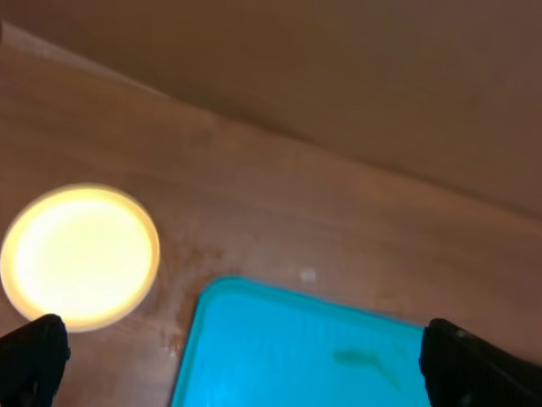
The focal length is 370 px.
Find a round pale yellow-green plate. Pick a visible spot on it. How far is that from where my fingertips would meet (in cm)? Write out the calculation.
Where the fingertips would meet: at (241, 334), depth ≈ 9.5 cm
Round pale yellow-green plate: at (79, 259), depth ≈ 47.2 cm
Forward = object depth − fingertip depth = 47.2 − 9.5 = 37.7 cm
Right of the fingertips ≈ -21.3 cm
Down from the fingertips ≈ 3.7 cm
Distance = √(forward² + right² + down²) = √(37.7² + (-21.3)² + 3.7²) = 43.5 cm
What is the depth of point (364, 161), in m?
0.70
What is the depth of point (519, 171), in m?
0.65
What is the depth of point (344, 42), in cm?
50.2
